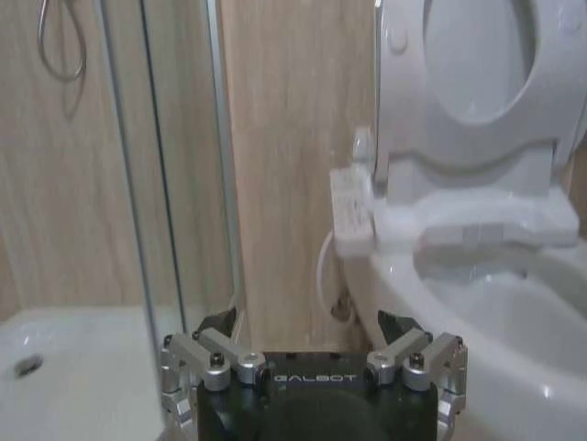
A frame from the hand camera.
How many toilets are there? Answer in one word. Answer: One
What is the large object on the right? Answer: A white toilet
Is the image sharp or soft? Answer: The image is rather soft and slightly hazy.
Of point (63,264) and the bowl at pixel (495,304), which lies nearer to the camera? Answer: the bowl at pixel (495,304)
